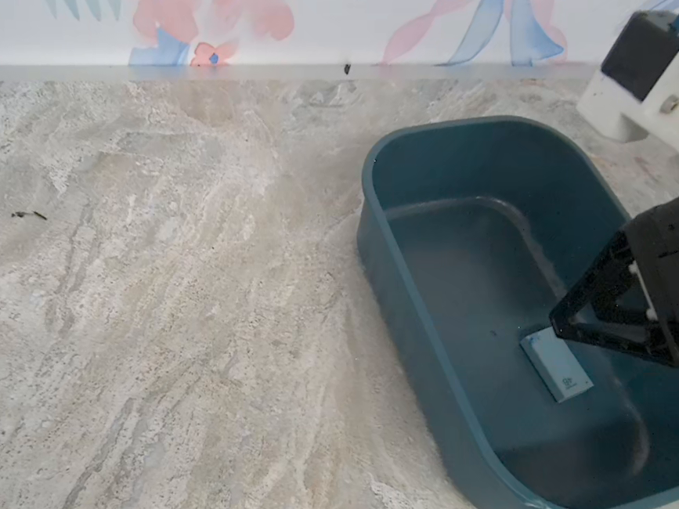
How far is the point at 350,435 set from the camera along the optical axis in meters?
0.30

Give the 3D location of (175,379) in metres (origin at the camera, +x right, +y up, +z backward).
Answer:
(-0.099, -0.070, -0.300)

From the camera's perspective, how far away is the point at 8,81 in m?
0.42

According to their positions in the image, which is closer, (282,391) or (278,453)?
(278,453)

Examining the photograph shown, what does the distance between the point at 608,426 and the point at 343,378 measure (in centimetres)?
17.1

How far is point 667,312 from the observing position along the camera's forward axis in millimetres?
237

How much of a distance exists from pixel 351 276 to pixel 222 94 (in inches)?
7.41

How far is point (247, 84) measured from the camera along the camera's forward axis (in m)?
0.46

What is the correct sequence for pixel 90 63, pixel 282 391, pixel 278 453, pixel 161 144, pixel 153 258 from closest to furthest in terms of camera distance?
1. pixel 278 453
2. pixel 282 391
3. pixel 153 258
4. pixel 161 144
5. pixel 90 63

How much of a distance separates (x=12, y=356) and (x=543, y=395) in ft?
1.08

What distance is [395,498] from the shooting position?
0.29m

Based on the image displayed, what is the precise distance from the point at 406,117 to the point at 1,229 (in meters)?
0.33

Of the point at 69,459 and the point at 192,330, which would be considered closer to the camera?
the point at 69,459

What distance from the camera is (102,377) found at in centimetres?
29.1

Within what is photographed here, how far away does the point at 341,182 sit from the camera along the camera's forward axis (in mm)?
419

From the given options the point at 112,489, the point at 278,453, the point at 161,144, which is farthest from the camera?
the point at 161,144

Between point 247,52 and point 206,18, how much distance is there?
0.04m

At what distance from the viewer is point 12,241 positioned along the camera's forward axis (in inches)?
12.99

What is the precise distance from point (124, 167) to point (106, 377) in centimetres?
15.8

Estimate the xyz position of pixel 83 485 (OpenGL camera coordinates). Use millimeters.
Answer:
(-137, -115, -255)

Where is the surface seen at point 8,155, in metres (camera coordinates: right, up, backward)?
(-0.238, 0.066, -0.368)

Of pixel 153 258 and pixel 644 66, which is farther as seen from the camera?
pixel 153 258

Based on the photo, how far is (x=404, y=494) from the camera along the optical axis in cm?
29.1
